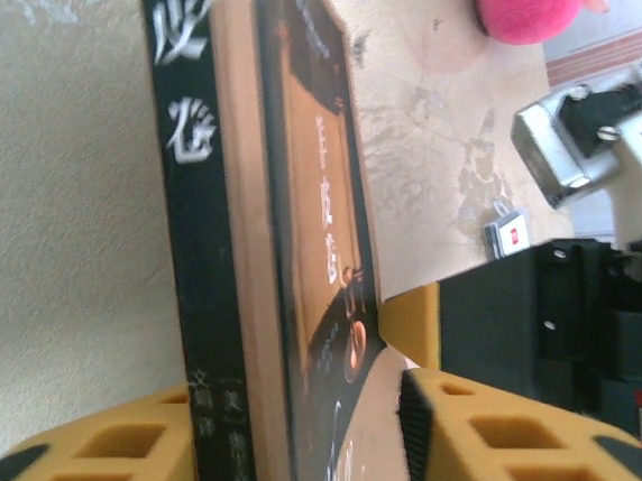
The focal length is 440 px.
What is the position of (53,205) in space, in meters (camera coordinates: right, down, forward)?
(-0.077, -0.010, 0.123)

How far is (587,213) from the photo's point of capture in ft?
1.700

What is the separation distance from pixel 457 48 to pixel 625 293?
232 mm

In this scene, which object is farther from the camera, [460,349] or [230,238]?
[460,349]

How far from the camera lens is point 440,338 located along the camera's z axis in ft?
0.539

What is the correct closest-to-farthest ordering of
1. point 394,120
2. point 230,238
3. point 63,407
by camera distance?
point 230,238, point 63,407, point 394,120

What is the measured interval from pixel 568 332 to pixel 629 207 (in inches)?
2.02

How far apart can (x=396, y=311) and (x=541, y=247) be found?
0.062m

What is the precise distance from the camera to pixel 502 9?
315 millimetres

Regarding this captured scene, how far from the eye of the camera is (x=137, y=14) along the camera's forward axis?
145 mm

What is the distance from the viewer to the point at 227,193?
0.057 metres

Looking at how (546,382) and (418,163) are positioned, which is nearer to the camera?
(546,382)

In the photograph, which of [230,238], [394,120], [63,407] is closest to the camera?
[230,238]

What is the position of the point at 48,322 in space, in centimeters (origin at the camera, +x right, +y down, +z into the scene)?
(-7.6, 2.3, 12.1)

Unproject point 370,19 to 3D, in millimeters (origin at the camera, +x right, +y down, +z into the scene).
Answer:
(28, -122, 241)

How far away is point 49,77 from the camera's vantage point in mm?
125

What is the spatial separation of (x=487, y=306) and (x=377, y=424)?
0.096 m

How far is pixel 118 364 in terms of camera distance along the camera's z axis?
13.3 cm

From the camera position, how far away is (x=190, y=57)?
5.5 cm

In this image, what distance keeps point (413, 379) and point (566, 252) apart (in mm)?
96

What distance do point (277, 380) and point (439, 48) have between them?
28.9 cm

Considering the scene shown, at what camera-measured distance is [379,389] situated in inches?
8.78

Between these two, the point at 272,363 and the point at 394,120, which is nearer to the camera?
the point at 272,363
